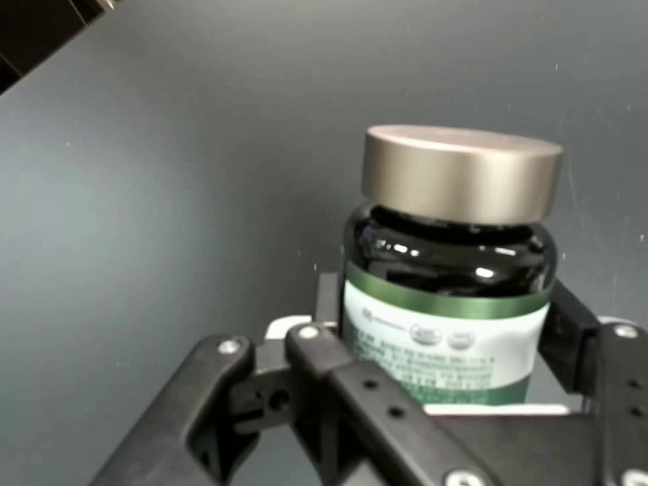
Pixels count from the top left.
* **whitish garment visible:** No.
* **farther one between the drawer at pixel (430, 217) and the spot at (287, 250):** Drawer not visible.
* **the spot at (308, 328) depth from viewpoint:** 12.2cm.
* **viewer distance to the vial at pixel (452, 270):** 12.4cm.
